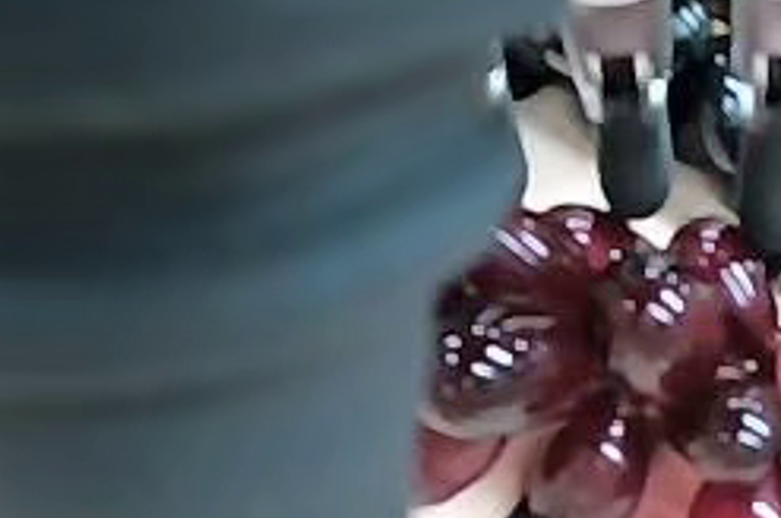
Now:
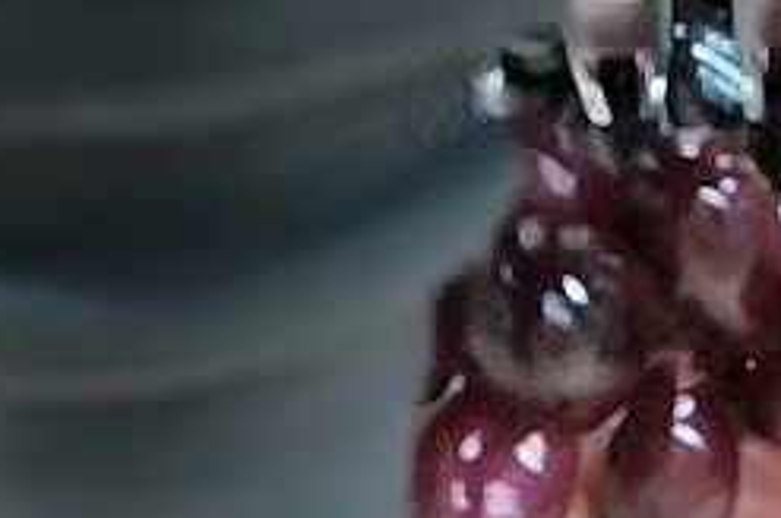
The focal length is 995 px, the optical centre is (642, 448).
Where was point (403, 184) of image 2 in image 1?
on the gripper
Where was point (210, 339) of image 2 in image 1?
on the gripper
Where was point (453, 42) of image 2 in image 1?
on the gripper
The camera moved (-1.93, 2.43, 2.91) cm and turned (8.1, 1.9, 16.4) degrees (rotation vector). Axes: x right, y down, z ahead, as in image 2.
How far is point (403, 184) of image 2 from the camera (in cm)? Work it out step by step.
Match in image 1: it moves with the camera, so can't triangulate
Estimated depth ≈ 5.4 cm
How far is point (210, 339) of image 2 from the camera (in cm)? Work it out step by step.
Match in image 1: it moves with the camera, so can't triangulate
Estimated depth ≈ 4.9 cm
